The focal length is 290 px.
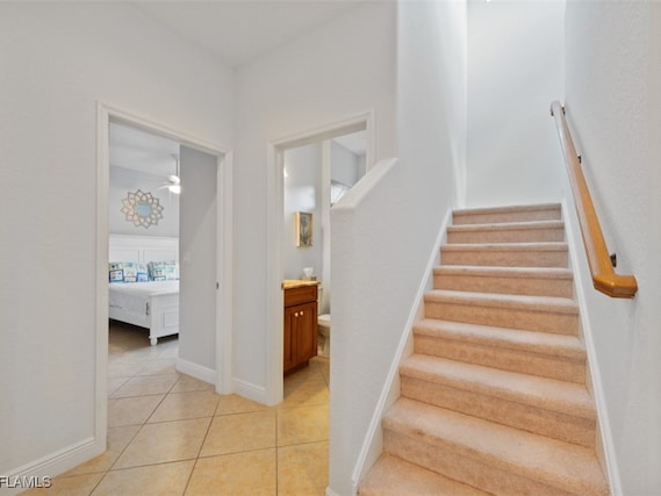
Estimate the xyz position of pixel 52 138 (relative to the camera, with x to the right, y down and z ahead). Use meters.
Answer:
(-1.45, -0.57, 1.60)

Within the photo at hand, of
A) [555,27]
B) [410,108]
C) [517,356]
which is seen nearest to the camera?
[517,356]

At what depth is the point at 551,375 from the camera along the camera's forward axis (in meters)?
1.44

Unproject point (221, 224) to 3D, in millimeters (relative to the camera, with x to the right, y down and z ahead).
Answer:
(-890, -191, 2444)

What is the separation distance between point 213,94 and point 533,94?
3356 mm

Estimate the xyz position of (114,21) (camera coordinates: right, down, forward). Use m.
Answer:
(-1.32, -1.39, 1.86)

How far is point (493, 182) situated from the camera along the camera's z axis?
3.41m

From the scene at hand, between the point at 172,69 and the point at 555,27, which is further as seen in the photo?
the point at 555,27

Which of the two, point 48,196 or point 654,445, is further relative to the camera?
point 48,196

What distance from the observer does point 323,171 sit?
165 inches

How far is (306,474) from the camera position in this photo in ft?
5.08

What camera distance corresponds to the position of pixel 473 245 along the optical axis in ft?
7.44

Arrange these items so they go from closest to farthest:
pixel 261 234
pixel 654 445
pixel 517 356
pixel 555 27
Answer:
pixel 654 445 → pixel 517 356 → pixel 261 234 → pixel 555 27

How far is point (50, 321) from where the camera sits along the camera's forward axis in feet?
5.21

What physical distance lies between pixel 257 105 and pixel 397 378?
226 cm

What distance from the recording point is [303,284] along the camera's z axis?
2901mm

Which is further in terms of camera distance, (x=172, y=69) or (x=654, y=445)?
(x=172, y=69)

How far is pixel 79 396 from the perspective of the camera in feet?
5.53

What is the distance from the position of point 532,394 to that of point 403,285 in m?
0.80

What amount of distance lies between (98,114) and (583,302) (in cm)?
290

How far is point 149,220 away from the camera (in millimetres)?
5909

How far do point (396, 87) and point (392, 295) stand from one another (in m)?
1.23

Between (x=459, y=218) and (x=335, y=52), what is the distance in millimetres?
1791
